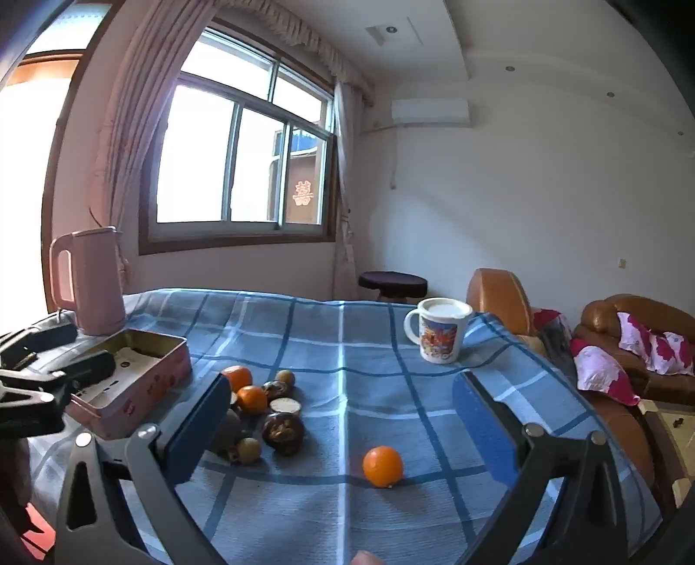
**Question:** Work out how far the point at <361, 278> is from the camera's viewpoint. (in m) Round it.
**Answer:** 2.29

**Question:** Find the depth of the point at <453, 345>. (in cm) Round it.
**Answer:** 42

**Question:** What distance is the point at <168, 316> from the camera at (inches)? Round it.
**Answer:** 20

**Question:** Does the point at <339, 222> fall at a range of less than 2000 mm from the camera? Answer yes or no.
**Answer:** No

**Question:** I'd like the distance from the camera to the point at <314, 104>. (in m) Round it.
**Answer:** 2.12

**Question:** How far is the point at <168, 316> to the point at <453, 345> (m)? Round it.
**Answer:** 0.58

